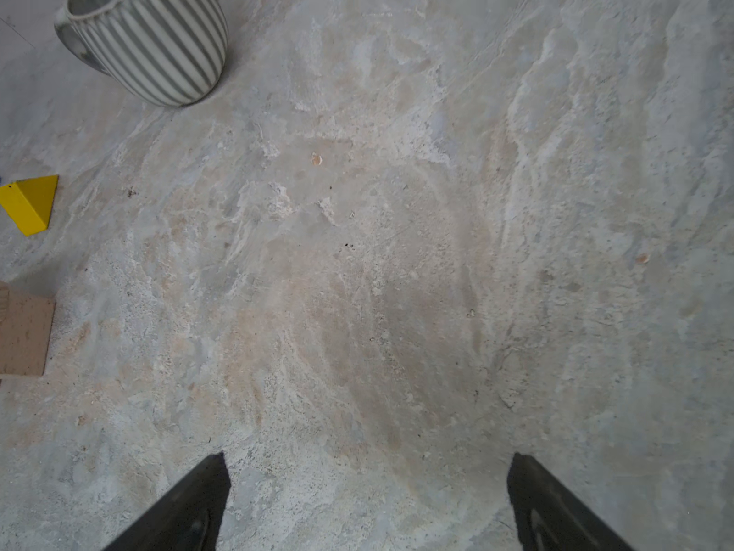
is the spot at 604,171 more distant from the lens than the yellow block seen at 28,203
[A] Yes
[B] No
[B]
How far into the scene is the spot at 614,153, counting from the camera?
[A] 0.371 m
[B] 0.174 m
[B]
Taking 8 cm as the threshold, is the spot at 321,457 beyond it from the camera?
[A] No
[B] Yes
[B]
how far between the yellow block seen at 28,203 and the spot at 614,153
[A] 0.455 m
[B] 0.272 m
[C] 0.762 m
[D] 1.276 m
[A]
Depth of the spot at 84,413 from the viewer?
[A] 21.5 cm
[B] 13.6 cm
[A]
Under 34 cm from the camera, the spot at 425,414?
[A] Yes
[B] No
[A]
